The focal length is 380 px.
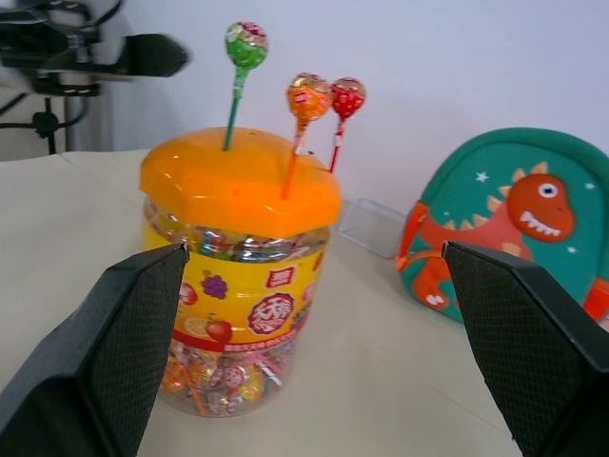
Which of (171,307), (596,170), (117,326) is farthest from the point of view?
(596,170)

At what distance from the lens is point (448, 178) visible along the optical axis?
0.497m

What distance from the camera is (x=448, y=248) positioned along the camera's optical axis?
0.103 metres

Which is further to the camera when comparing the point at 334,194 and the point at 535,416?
the point at 334,194

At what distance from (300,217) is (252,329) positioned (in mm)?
95

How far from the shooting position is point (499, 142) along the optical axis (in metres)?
0.475

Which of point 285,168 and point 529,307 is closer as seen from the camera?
point 529,307

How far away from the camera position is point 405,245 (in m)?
0.533

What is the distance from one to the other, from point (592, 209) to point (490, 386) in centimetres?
47.4

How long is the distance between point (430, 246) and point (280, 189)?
0.337m

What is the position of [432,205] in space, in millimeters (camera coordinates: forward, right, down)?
(507, 181, -32)

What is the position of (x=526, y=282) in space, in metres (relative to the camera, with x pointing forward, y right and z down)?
(0.070, 0.043, 0.010)

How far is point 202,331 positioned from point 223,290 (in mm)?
43

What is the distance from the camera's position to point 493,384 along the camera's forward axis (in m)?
0.078

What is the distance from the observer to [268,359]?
29.8 centimetres

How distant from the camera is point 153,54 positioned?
25.9cm

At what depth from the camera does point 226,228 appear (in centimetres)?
22.7

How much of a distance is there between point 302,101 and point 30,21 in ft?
0.509

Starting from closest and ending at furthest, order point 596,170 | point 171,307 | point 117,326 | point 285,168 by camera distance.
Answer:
1. point 117,326
2. point 171,307
3. point 285,168
4. point 596,170

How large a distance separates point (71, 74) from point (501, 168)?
46.9cm

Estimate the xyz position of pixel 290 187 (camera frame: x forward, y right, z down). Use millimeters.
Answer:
(228, -5, -25)

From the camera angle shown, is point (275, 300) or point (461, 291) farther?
point (275, 300)

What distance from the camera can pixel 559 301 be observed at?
0.066 m
